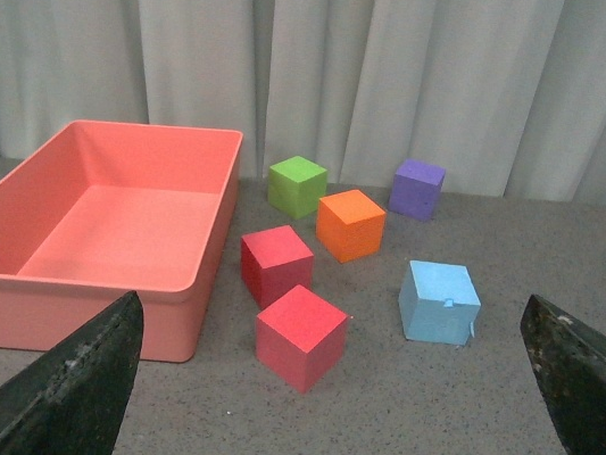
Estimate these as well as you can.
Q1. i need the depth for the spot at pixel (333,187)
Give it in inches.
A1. ~28.6 inches.

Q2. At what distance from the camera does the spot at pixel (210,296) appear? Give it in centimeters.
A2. ~49.5 centimeters.

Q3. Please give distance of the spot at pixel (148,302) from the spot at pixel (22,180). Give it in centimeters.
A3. ~26.3 centimeters.

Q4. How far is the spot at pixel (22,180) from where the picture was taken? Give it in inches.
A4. ~19.6 inches.

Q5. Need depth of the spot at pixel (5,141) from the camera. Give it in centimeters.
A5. ~73.5 centimeters.

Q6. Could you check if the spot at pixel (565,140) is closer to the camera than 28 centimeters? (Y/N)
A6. N.

